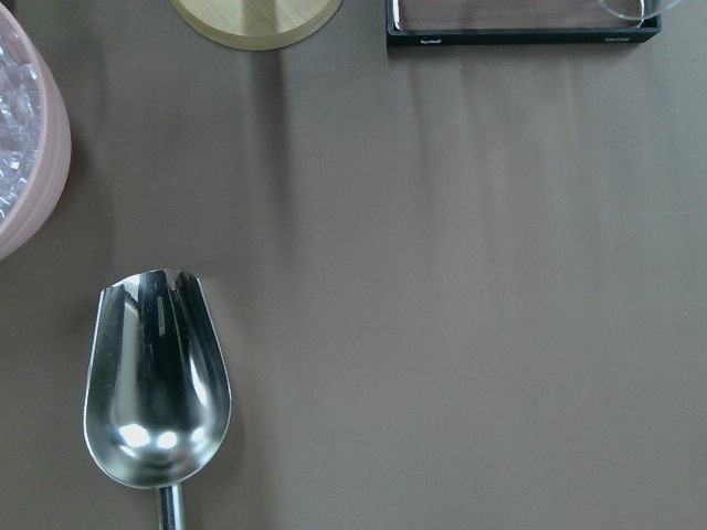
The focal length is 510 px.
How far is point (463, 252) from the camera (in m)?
0.39
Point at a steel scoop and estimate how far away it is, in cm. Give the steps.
Location: (157, 387)
Endpoints: (147, 488), (173, 272)
Span in the image = √((173 − 147)² + (488 − 272)²) = 218 px
Actual span ≈ 14.5 cm
Depth = focal length × actual span / span in the image = 510 × 14.5 / 218 = 33.9 cm
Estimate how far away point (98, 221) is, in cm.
38.2
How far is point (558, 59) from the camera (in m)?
0.41
